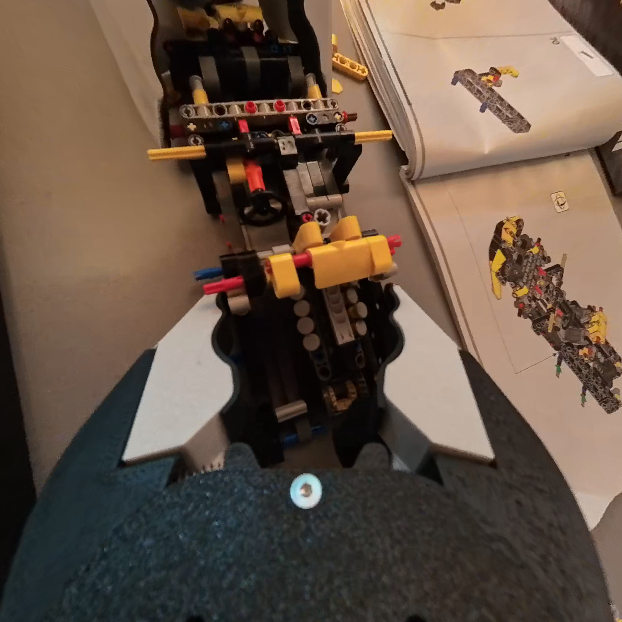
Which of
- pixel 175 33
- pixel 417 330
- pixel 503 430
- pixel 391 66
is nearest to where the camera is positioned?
pixel 503 430

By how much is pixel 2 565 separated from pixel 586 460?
330 millimetres

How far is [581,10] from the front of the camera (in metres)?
0.22

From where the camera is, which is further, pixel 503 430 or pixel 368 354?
pixel 368 354

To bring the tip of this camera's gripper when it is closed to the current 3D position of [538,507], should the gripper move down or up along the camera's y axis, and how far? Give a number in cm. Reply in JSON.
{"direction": "down", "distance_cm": 5.3}

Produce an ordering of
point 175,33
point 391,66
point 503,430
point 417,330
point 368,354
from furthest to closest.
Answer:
point 391,66 > point 175,33 > point 368,354 > point 417,330 > point 503,430

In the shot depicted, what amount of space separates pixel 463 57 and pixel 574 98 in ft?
0.29

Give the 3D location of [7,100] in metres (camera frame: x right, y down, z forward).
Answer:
(-0.160, -0.111, 0.138)

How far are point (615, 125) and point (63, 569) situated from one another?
0.38 meters

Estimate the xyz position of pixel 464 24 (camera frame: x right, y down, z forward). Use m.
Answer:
(0.126, -0.234, 0.214)

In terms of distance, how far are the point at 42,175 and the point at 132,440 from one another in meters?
0.16

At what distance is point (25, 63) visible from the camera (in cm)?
14.2

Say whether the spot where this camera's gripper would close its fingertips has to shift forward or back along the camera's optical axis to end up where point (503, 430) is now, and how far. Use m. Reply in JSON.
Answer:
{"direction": "back", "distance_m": 0.088}

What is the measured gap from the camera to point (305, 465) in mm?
146

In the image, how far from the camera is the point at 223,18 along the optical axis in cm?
13.8

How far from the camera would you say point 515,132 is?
18.7 cm

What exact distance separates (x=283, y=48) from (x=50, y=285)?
180mm

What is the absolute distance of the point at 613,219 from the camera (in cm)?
22.6

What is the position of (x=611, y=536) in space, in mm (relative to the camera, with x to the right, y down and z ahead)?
(212, 159, 184)

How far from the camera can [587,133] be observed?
0.671ft

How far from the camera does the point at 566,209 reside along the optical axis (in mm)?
214

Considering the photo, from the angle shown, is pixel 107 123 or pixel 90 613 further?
pixel 107 123

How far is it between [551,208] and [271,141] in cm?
22.9

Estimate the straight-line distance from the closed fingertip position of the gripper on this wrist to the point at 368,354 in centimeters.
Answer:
5.2

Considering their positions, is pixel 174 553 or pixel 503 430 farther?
pixel 503 430

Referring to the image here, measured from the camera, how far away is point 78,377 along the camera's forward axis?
128mm

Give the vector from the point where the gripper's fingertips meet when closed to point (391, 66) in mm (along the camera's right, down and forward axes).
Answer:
(57, -156, 31)
